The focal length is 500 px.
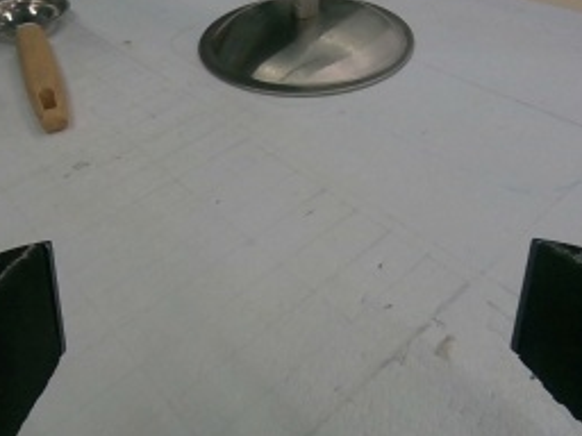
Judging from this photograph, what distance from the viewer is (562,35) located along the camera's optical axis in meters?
0.352

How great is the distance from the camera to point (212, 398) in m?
0.167

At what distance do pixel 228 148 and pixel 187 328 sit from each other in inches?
4.48

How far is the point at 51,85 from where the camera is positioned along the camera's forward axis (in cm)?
29.2

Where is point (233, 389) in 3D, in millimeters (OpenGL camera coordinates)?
(-21, -60, -170)

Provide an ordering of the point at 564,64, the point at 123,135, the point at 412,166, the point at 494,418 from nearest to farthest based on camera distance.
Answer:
the point at 494,418 → the point at 412,166 → the point at 123,135 → the point at 564,64

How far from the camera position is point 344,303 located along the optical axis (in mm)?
197

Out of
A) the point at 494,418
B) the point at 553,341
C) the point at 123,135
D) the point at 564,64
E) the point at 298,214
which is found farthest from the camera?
the point at 564,64

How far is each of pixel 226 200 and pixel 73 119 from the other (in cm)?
12.5

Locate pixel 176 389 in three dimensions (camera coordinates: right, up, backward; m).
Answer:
(-0.041, -0.061, -0.169)

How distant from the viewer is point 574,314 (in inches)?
3.35

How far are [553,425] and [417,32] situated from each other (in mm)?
276

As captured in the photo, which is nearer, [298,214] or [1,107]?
[298,214]

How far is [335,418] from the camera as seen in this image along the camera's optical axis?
16.4 centimetres

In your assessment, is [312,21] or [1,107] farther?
[312,21]

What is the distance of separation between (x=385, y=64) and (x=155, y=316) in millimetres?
218

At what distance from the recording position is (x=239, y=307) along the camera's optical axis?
19.4 cm

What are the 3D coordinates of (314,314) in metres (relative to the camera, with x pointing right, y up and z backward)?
(0.009, -0.038, -0.193)

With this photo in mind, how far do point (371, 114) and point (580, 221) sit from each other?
0.383 feet

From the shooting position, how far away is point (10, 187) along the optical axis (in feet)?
0.809

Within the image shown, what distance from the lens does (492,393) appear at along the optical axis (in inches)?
6.75

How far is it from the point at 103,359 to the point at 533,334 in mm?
144

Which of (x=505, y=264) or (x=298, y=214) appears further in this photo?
(x=298, y=214)
